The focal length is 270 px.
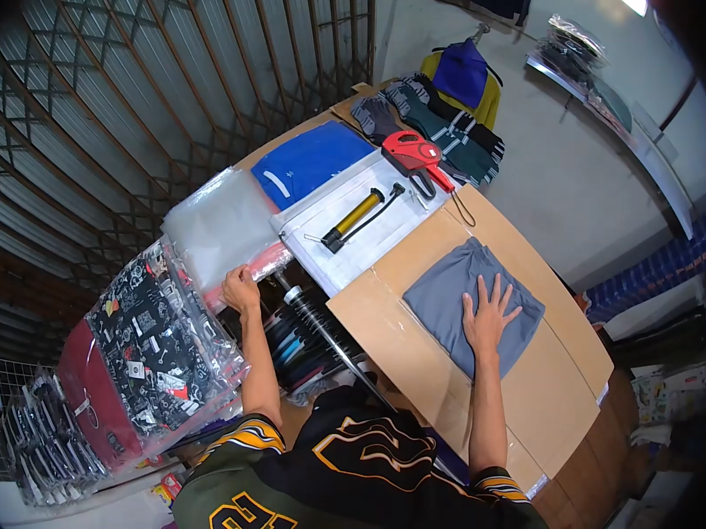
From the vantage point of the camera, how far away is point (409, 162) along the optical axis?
2.182 ft

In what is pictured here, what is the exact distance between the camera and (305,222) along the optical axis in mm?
639

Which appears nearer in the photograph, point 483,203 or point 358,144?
point 483,203

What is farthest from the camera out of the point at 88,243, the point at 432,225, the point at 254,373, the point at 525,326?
the point at 88,243

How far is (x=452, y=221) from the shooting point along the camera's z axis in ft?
2.11

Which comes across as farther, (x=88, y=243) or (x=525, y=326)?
(x=88, y=243)

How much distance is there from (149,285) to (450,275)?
0.67 meters

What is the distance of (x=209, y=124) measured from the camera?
1.20 m

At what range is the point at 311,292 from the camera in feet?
2.56

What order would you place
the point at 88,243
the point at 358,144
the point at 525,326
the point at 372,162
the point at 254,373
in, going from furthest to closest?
1. the point at 88,243
2. the point at 358,144
3. the point at 372,162
4. the point at 525,326
5. the point at 254,373

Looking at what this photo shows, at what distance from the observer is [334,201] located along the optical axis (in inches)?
26.49

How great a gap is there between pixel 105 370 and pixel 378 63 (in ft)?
7.08

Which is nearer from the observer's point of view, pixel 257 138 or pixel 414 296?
pixel 414 296

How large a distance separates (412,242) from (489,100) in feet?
3.25

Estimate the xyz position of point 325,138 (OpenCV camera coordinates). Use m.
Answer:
(-0.087, -0.430, 0.852)

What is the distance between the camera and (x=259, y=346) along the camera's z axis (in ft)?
1.69

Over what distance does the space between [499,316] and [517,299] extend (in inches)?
2.75

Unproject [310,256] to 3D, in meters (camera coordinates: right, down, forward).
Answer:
(-0.097, -0.019, 0.618)

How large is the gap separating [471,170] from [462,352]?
2.077 ft

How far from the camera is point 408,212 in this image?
667mm

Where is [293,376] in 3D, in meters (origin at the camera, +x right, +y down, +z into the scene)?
(-0.191, 0.366, 0.814)

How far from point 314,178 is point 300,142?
7.04 inches

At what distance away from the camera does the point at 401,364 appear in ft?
1.76
